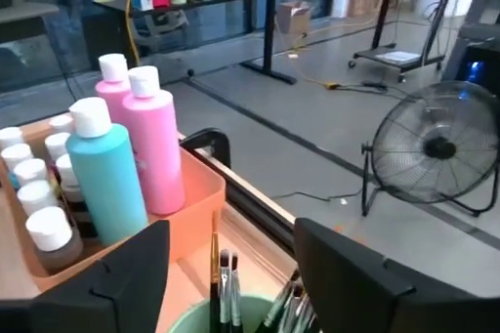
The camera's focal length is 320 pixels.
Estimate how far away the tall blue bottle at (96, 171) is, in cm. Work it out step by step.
Real span ≈ 4.8 cm
Opposite edges: (76, 178), (133, 160)
Span in the image = √((133 - 76)² + (178 - 160)²) = 60 px
Distance = focal length × real span / span in the image = 320 × 4.8 / 60 = 25.6 cm
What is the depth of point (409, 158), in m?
1.38
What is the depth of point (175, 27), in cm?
292.2
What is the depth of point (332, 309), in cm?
8.0
